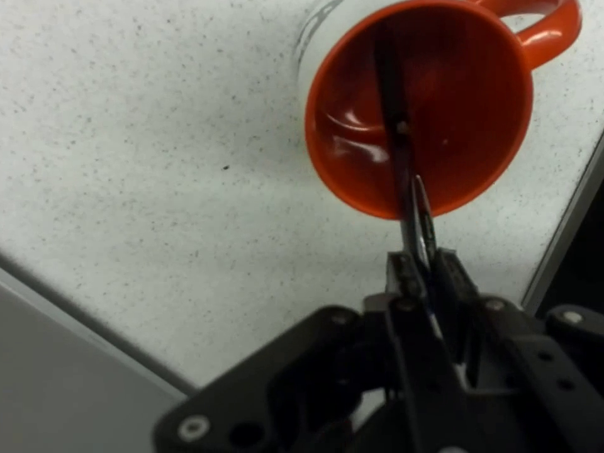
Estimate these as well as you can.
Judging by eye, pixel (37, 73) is 23.8 centimeters from the camera.
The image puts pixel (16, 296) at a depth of 29.1 centimeters.
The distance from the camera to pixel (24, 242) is 28.8 centimeters.
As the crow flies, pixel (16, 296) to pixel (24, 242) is 3.3 centimeters.
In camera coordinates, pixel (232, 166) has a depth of 27.0 centimeters.
